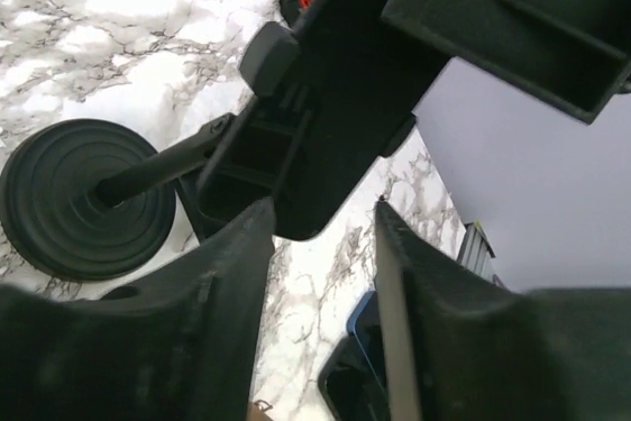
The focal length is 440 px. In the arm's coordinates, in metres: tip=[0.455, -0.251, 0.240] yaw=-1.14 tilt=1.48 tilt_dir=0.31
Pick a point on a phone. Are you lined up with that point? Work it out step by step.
Phone: at (353, 395)
Where the gripper would land if it went straight down: (50, 303)
Offset right in the picture ≈ 0.305 m
Offset up in the picture ≈ -0.039 m
Picture right, in the arm's axes = (cos(yaw), sin(yaw)) = (cos(-1.14), sin(-1.14)) = (0.418, -0.909)
Picture up, in the arm's axes = (-sin(yaw), cos(yaw)) = (0.909, 0.418)
Move = offset right * picture right + offset up * picture up = 0.305 * (0.418, -0.909) + (-0.039) * (0.909, 0.418) = (0.092, -0.294) m
New position = tip + move = (0.455, -0.251) + (0.092, -0.294) = (0.547, -0.545) m
Length of the move = sqrt(0.092^2 + (-0.294)^2) = 0.308 m
Lined up (within 0.02 m)? 0.308 >= 0.02, so no
